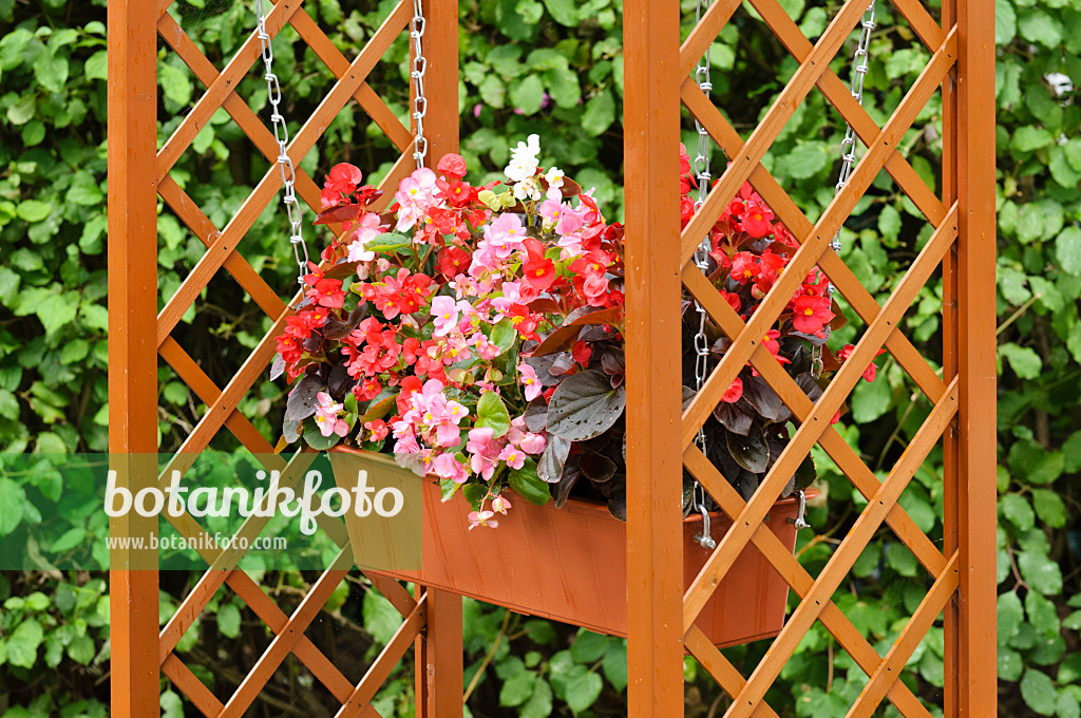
If I'm looking through this camera, how far away is the terracotta flower box seen at (585, 566)? Answer in m. Tell me briefly. -> About 1.75 metres from the camera.
What is the maximum extent of the terracotta flower box seen at (585, 566)? Answer in m. Tell me briefly. -> Somewhere around 0.54 metres.
